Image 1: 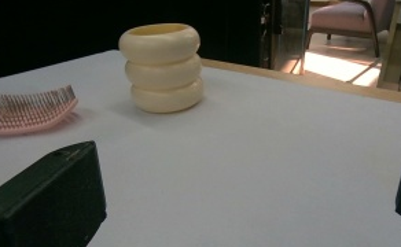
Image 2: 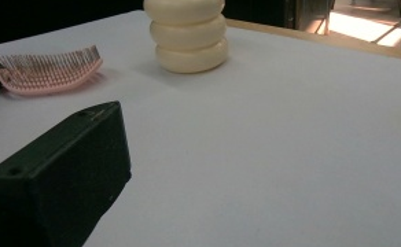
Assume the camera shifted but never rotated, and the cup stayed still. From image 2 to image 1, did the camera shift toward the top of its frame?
yes
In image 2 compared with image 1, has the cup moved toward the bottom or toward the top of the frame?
toward the top
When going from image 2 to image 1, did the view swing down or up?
up
